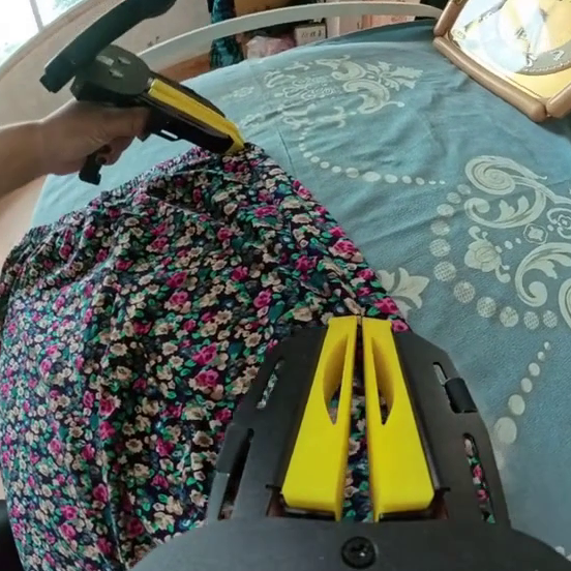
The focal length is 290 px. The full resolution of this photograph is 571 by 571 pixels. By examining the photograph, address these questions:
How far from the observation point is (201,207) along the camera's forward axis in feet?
1.021

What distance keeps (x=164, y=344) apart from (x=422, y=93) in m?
0.498

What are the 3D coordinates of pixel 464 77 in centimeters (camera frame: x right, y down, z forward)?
(30.2, -41.6, 41.4)

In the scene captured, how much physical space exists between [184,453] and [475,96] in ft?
2.016

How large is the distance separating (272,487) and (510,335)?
9.03 inches

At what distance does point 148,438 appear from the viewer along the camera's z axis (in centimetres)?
20.3

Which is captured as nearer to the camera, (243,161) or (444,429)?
(444,429)

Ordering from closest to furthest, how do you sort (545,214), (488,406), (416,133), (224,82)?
(488,406), (545,214), (416,133), (224,82)

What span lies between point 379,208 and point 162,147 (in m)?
0.364

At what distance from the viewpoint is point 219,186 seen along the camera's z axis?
300 mm

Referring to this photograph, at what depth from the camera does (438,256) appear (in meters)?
0.242

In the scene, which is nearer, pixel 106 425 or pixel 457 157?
pixel 106 425

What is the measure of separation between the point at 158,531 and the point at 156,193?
1.063ft

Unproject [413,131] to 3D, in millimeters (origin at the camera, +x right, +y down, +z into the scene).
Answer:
(155, -210, 339)

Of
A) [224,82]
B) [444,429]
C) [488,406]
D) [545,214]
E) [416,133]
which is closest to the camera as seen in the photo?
[444,429]

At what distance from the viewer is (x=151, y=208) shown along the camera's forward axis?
314mm

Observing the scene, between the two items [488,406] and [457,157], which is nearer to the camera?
[488,406]

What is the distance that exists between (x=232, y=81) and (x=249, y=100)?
13.0cm

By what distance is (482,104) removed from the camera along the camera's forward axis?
1.175 ft

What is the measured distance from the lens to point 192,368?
8.74 inches

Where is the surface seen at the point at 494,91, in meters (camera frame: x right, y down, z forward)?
(0.335, -0.367, 0.371)

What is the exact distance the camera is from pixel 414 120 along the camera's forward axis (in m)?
0.353

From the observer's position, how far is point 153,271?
27.7cm
